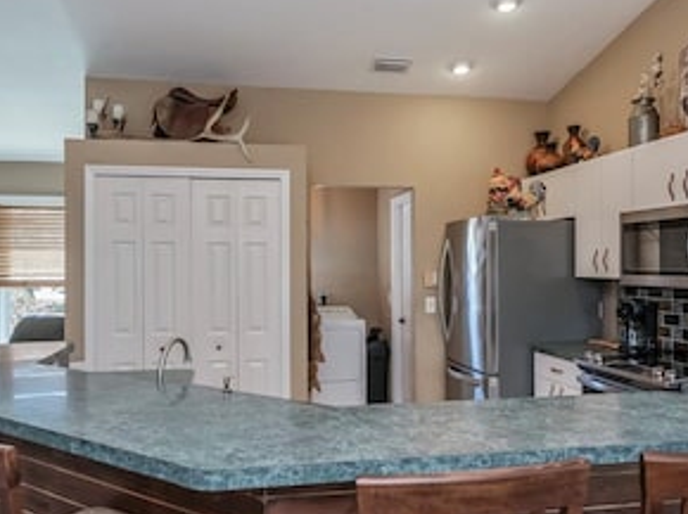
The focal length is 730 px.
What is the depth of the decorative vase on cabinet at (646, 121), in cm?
400.8
